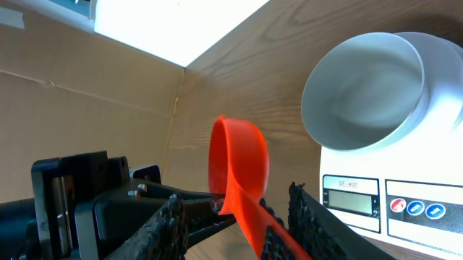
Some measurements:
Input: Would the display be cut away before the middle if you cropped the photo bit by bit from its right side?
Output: yes
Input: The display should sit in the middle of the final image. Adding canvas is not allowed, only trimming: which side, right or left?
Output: left
